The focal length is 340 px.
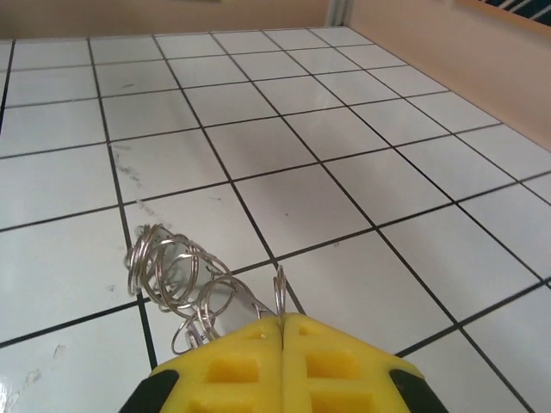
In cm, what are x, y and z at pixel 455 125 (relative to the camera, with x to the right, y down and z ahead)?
(24.4, -11.5, 45.5)

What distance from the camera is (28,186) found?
29.7 centimetres

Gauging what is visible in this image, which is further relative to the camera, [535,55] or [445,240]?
[535,55]

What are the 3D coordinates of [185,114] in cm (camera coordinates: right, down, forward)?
(-10.8, -11.4, 40.7)

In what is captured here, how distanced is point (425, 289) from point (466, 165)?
199mm

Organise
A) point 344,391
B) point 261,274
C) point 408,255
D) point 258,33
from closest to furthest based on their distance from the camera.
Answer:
1. point 344,391
2. point 261,274
3. point 408,255
4. point 258,33

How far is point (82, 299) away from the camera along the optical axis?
227 millimetres

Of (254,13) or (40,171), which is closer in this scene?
(40,171)

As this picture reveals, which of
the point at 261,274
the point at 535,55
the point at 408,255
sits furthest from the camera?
the point at 535,55

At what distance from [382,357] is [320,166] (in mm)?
303

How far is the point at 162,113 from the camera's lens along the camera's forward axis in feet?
1.32

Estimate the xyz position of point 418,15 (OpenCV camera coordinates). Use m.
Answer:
(0.256, -0.346, 0.600)

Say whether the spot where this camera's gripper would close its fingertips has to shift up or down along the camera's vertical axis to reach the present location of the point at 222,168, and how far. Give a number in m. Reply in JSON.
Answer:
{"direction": "up", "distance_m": 0.077}

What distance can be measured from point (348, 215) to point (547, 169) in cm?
27.5

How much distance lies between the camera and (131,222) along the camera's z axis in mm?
280

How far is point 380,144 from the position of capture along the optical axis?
1.315ft

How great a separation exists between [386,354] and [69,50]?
1.995 ft

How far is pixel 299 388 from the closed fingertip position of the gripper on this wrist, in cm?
3.5

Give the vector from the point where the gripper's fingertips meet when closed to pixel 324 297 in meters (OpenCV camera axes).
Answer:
(0.034, 0.029, 0.155)

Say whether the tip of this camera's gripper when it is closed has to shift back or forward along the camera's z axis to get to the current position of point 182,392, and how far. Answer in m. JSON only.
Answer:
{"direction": "back", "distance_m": 0.035}

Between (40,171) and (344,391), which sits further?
(40,171)

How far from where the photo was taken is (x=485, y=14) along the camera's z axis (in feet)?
1.63

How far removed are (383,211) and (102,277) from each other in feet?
0.80

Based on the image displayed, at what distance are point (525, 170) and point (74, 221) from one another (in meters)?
0.47

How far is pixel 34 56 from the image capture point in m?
0.48

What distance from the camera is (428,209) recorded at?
328 mm

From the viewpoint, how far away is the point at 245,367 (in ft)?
0.23
